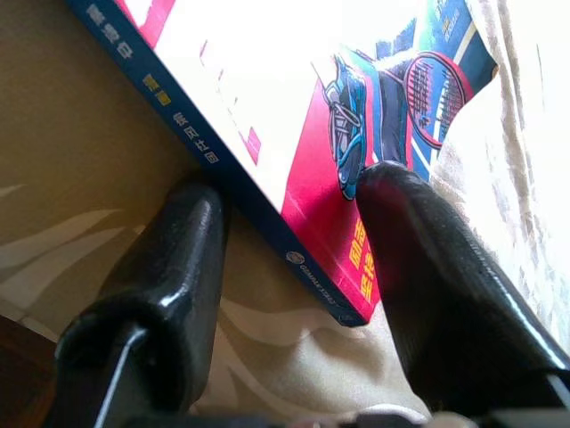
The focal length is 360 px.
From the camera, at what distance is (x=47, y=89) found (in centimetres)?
7.4

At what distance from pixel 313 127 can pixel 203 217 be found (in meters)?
0.04

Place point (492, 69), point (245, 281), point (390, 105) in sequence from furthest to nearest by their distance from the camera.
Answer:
point (492, 69) > point (390, 105) > point (245, 281)

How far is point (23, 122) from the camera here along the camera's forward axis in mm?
74

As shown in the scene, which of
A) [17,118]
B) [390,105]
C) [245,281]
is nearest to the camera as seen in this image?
[17,118]

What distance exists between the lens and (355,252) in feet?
0.35

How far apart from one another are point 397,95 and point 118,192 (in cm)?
10.1

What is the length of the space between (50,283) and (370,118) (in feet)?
0.34

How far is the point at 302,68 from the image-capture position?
9.9 centimetres

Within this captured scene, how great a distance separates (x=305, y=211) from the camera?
93 mm

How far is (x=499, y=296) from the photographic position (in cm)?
5.5

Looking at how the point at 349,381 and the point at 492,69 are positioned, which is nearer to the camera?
the point at 349,381

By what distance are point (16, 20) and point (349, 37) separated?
8.8 cm

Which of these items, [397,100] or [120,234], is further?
[397,100]

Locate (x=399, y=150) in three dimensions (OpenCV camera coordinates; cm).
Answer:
(4.3, -2.2, 13.2)

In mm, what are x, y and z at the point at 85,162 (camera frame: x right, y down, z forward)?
(-45, -11, 81)

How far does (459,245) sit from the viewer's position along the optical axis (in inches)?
2.40

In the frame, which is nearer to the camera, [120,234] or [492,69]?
[120,234]

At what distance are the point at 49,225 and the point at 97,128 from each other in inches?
0.98

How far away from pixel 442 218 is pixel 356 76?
2.68 inches

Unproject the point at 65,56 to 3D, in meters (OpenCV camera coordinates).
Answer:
(-0.045, -0.031, 0.073)

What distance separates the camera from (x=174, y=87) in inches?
2.66

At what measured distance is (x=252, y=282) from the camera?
10.3cm
